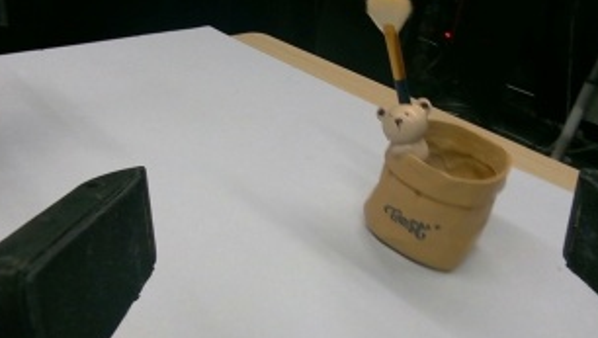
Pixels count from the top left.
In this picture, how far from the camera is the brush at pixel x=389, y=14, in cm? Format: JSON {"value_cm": 25.5}
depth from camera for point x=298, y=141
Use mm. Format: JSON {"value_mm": 414}
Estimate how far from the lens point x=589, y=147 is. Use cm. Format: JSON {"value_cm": 163.3}
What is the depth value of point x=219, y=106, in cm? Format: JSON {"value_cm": 46.1}
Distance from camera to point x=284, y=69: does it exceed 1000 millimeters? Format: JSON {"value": false}
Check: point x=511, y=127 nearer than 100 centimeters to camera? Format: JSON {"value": false}
